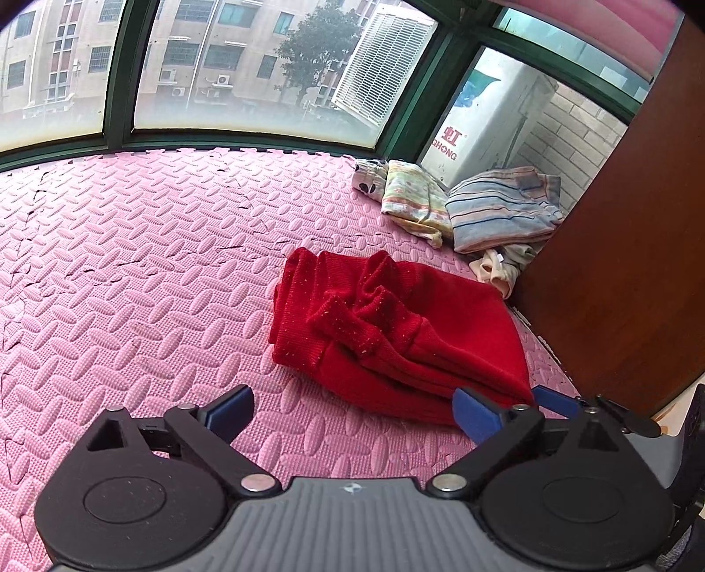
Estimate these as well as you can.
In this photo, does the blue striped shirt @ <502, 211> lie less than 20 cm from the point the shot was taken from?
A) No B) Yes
A) No
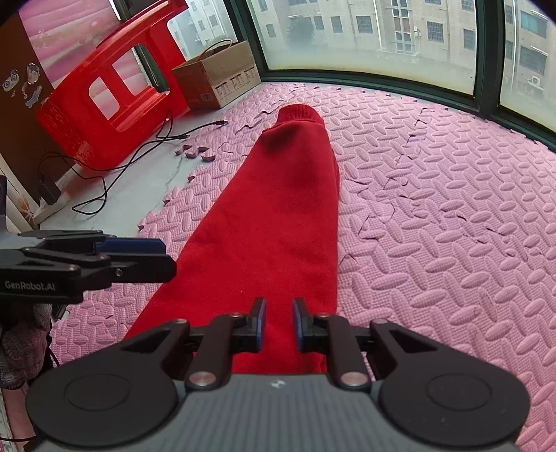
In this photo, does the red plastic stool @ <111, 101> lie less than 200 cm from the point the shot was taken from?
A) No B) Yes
B) Yes
